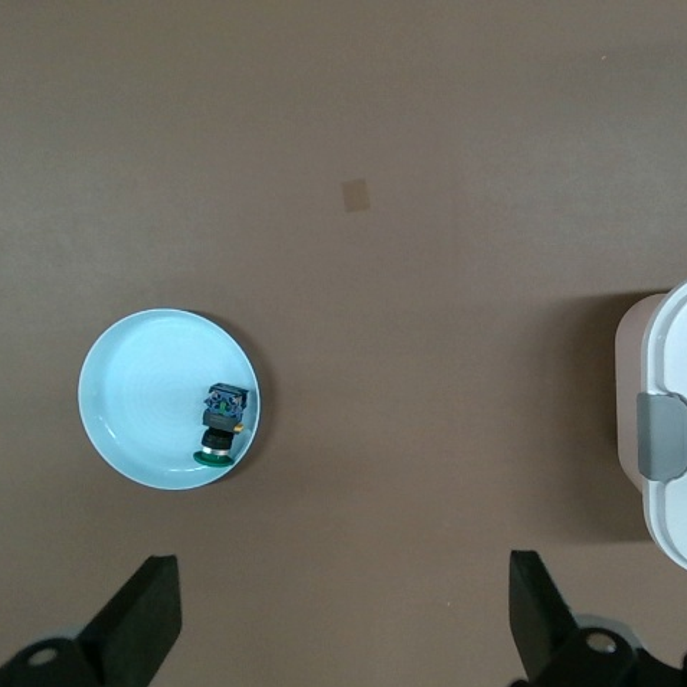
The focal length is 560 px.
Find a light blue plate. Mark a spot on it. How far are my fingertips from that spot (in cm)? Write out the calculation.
Where the fingertips would meet: at (348, 563), depth ~ 16.4 cm
Light blue plate: at (150, 370), depth ~ 57.2 cm
Ahead = object depth - fingertip depth = 57.2 - 16.4 = 40.8 cm
Right of the fingertips ~ -22.9 cm
Down from the fingertips ~ -4.3 cm
Distance = sqrt(ahead**2 + right**2 + down**2) = sqrt(40.8**2 + (-22.9)**2 + (-4.3)**2) = 47.0 cm
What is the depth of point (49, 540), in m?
0.600
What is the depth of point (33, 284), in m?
0.567
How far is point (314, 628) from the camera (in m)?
0.601
